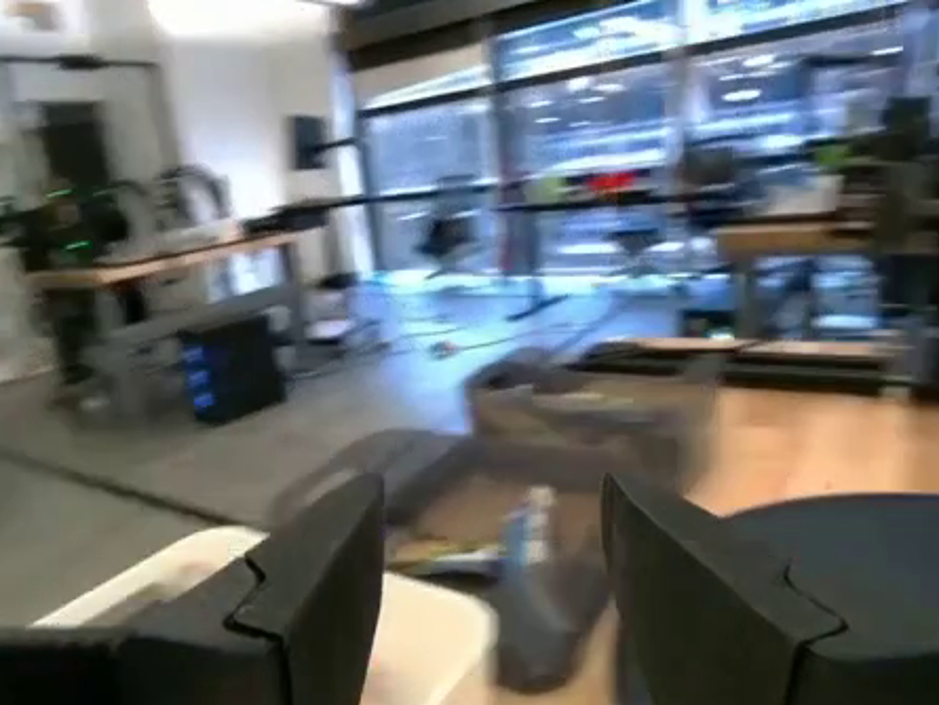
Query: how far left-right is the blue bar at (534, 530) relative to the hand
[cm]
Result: About 5.0 cm to the right.
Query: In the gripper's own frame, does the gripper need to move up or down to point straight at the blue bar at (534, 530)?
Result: You'd move down.
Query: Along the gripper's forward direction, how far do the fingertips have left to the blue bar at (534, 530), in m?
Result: Approx. 0.264 m.
